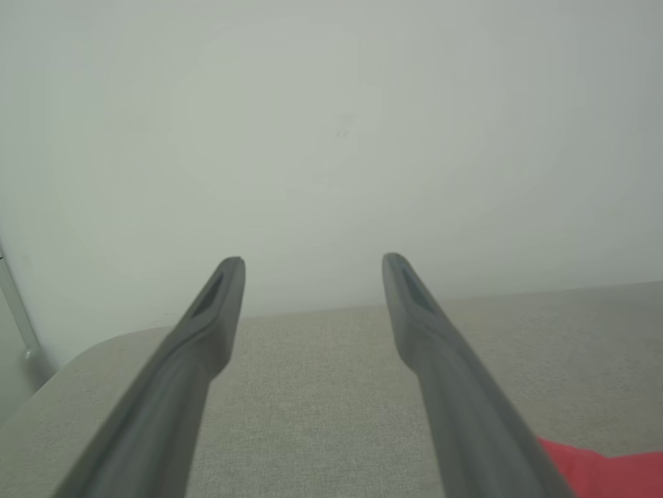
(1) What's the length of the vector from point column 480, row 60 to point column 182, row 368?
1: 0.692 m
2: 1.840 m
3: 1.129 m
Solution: 1
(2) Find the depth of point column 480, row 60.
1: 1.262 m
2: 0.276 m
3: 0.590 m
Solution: 3
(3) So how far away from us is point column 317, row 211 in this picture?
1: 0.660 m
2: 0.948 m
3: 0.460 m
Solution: 1
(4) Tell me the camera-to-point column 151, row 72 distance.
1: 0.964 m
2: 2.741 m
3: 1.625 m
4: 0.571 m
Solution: 4
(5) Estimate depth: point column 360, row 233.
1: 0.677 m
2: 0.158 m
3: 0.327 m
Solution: 1
